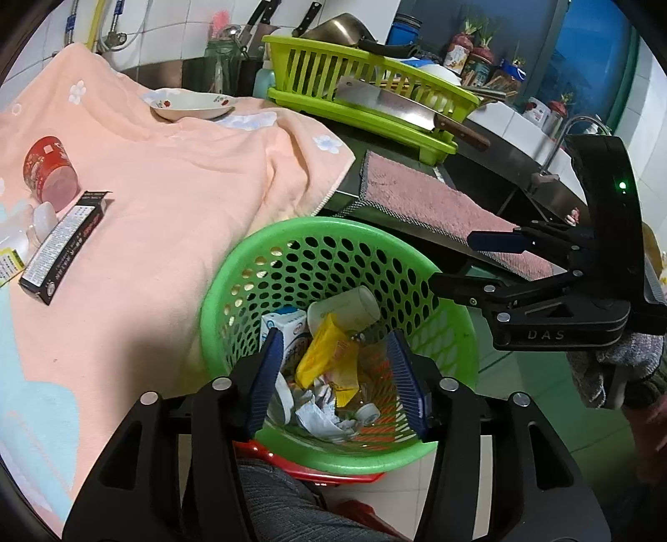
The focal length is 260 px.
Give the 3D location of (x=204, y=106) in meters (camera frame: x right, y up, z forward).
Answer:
(-0.279, 0.347, 0.414)

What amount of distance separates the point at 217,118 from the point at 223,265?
0.35 m

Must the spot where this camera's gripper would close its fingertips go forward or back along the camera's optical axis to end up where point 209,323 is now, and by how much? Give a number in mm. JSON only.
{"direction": "forward", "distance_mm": 51}

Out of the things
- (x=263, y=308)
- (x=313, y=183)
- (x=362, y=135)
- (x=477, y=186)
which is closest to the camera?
(x=313, y=183)

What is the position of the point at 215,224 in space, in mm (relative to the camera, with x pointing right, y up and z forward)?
(-105, 39, 206)

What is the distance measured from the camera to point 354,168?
0.36m

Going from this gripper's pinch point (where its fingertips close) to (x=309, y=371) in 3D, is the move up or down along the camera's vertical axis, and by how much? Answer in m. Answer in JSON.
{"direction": "down", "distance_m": 0.086}

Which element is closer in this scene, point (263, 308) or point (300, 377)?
point (300, 377)

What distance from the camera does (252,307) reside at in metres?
0.30

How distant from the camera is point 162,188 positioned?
8.47 inches

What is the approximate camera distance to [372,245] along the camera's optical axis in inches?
12.60

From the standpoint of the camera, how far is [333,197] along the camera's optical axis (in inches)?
12.17

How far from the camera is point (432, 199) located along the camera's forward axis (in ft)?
1.14

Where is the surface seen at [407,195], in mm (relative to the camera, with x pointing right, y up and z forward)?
(97, 100, 331)

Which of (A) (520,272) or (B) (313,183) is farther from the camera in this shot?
(A) (520,272)

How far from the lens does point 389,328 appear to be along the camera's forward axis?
0.37m

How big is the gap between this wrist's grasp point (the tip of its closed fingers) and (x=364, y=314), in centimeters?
20.5

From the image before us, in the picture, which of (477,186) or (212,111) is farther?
(477,186)

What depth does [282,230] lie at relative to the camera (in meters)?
0.28

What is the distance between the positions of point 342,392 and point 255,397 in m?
0.24

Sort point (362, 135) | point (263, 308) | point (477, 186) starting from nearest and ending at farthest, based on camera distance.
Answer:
point (263, 308) < point (362, 135) < point (477, 186)

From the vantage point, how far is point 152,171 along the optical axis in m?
0.23

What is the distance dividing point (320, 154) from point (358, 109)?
0.595 feet

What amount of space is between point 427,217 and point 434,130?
232mm

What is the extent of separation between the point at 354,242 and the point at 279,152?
0.15 metres

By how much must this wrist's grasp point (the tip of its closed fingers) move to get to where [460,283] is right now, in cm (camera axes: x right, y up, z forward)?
(8.0, 2.6, 2.0)

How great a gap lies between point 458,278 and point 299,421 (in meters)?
0.23
